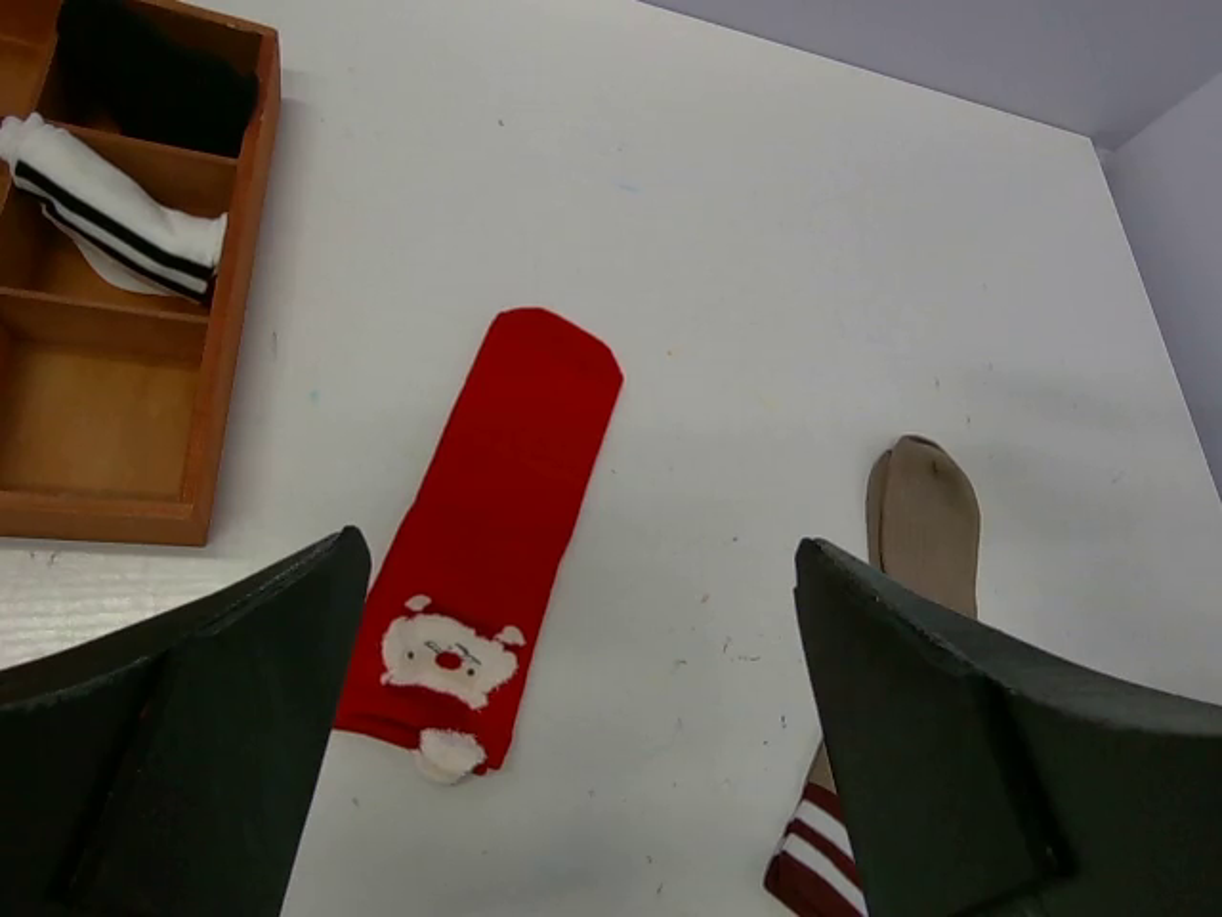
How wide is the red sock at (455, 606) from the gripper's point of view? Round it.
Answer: 0.08 metres
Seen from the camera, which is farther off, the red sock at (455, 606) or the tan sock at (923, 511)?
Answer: The tan sock
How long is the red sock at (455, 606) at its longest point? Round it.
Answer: 0.24 metres
